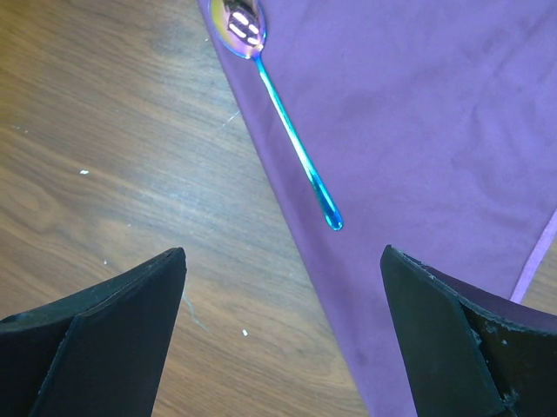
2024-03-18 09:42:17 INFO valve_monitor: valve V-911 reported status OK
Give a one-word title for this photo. Spoon
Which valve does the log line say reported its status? Valve V-911
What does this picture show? A shiny, iridescent spoon lies on a purple cloth on a wooden surface, with two dark gripper fingers at the bottom of the view.
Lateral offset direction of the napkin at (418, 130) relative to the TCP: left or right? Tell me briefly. Going by the photo, right.
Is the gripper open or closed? The gripper is open.
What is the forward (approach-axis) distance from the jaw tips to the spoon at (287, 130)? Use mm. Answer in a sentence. It's 150 mm.
